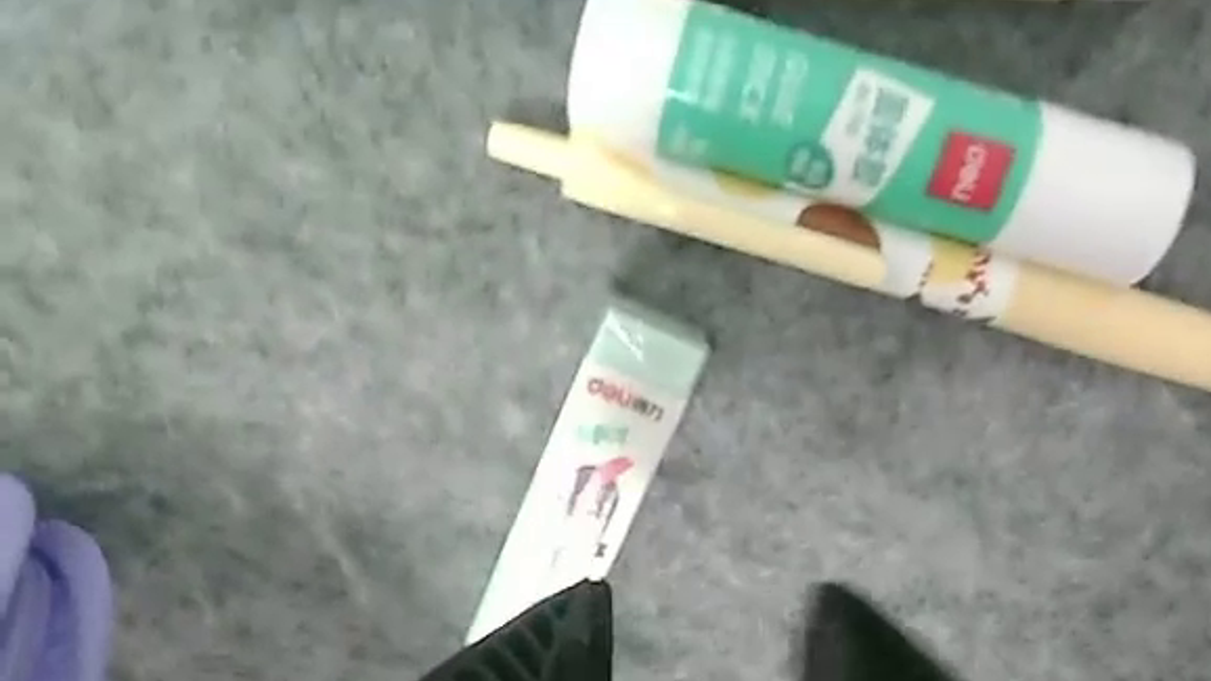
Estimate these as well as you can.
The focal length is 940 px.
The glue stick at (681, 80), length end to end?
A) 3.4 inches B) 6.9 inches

A

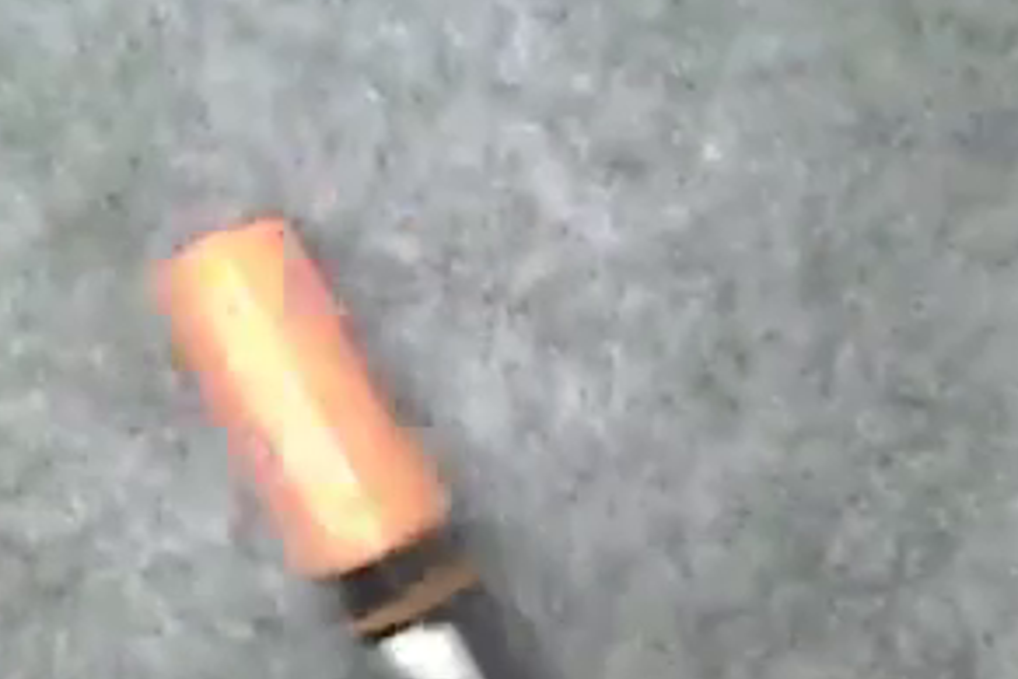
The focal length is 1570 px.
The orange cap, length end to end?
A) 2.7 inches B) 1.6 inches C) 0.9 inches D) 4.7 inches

C

